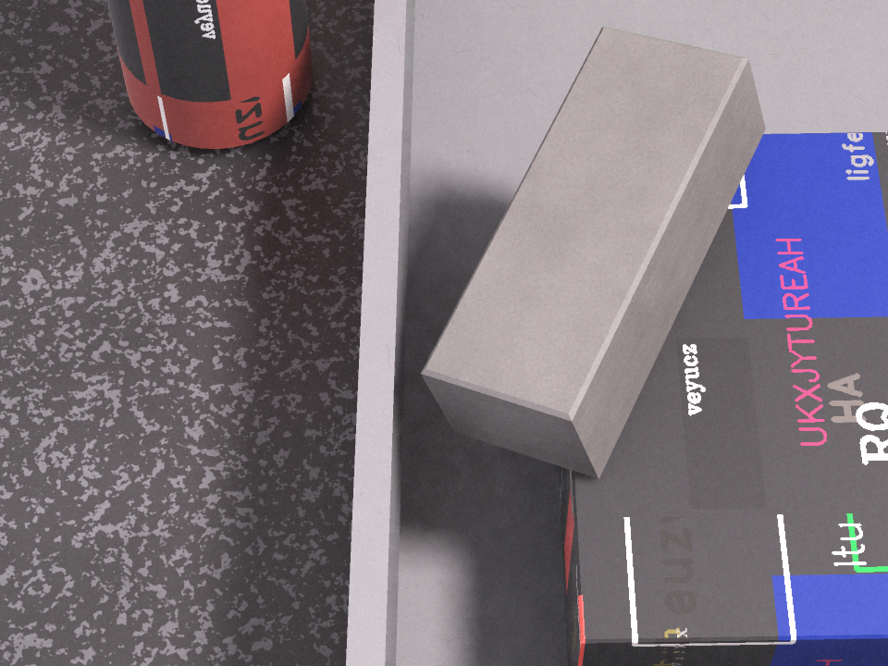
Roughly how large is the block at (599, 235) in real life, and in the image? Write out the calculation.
Actual size ≈ 12.7 cm
Edge pixels: (500, 446), (690, 46)
Apparent size = √((690 - 500)² + (446 - 46)²) = 443 px
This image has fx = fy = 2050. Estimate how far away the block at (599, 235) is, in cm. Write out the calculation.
Distance = focal length · actual size / apparent size = 2050 · 12.7 / 443 = 58.8 cm
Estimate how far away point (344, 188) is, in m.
0.694
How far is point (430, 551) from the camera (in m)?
0.619
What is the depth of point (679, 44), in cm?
58.6
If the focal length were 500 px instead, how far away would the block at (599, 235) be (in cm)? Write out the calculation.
Distance = focal length · actual size / apparent size = 500 · 12.7 / 443 = 14.3 cm
